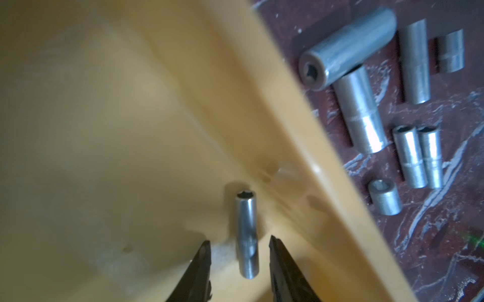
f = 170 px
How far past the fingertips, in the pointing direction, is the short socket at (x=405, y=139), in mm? 45
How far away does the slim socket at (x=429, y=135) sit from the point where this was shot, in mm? 122
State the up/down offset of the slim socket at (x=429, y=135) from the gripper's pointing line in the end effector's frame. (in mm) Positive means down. -42
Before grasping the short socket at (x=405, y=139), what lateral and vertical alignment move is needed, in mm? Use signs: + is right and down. +113, -42
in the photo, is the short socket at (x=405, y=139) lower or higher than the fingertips higher
